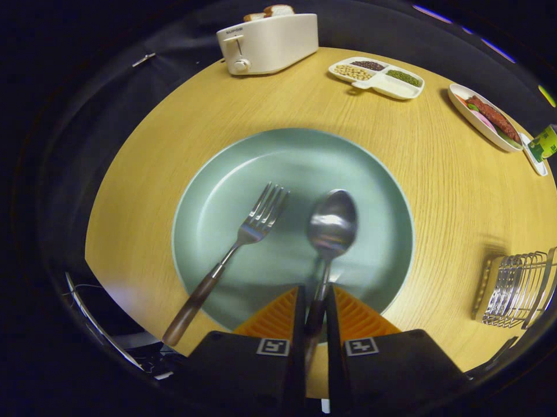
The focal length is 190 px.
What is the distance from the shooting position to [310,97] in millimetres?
232

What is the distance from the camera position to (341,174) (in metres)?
0.172

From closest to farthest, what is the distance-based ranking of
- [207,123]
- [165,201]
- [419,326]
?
[419,326] < [165,201] < [207,123]

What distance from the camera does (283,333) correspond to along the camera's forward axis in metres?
0.078

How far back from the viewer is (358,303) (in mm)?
101

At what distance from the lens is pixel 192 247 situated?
0.570 feet

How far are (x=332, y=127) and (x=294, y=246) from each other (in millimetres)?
165

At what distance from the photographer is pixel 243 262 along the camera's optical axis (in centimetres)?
16.9

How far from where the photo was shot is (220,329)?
157mm

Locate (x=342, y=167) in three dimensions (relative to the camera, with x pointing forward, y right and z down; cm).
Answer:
(17.2, 6.0, -4.6)

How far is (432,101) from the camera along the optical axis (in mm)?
196

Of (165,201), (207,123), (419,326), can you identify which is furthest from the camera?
(207,123)

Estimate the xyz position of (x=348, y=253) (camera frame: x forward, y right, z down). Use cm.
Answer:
(15.1, 5.9, 4.5)

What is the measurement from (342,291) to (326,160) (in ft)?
0.452

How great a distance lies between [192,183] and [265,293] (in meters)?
0.137

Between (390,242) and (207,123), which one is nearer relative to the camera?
(390,242)

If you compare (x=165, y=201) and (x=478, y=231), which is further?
(x=165, y=201)

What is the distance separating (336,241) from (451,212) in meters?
0.137

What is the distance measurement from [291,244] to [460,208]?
0.633 ft

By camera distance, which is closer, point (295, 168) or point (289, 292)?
point (289, 292)

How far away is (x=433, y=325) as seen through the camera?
0.105 meters

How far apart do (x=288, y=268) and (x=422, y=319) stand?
0.485ft

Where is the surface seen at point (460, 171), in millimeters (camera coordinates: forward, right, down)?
(150, 221, -59)
